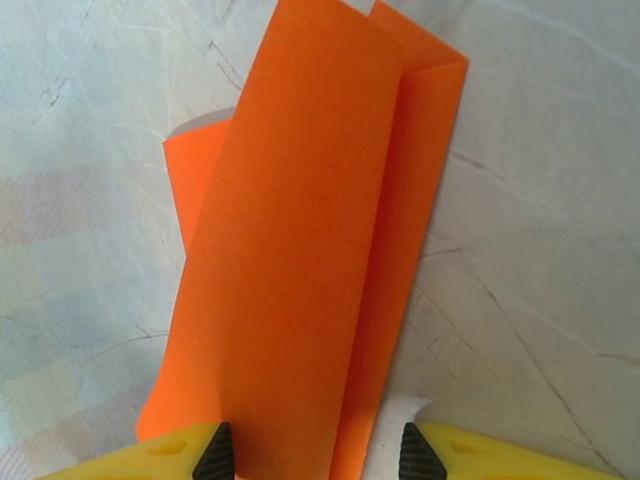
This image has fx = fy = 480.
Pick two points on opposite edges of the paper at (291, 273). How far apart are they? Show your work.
True size ~ 4.1 cm
Edges: (188, 246), (406, 303)
Size in pixels = sqrt((406 - 188)**2 + (303 - 246)**2) = 225 px
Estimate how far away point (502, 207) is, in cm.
6.9
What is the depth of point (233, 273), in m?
0.09
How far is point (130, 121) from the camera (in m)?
0.13
